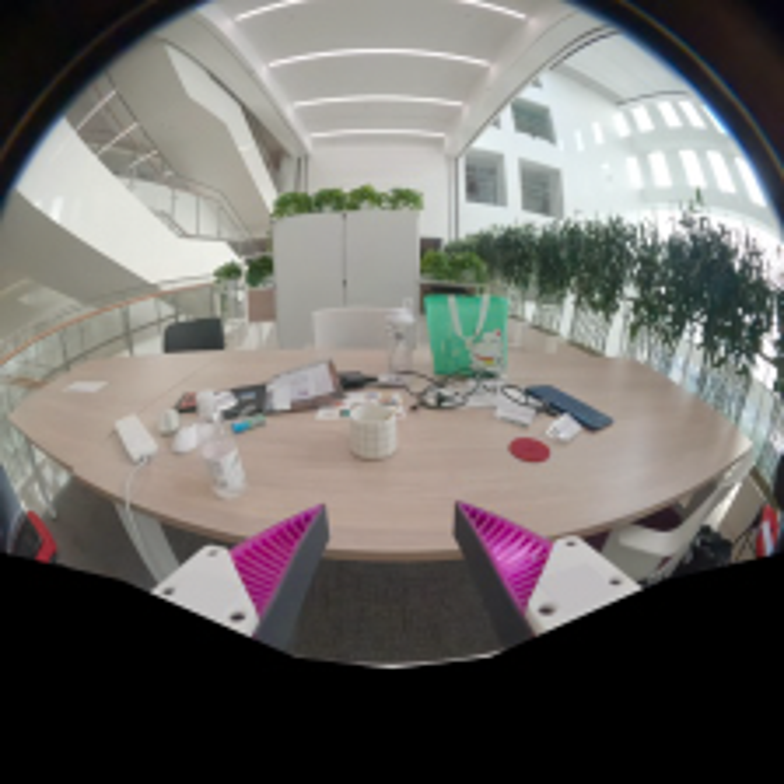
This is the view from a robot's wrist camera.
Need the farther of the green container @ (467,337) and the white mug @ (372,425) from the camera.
the green container
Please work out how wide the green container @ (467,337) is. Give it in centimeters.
about 22.6 cm
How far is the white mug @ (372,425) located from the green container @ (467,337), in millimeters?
about 507 mm
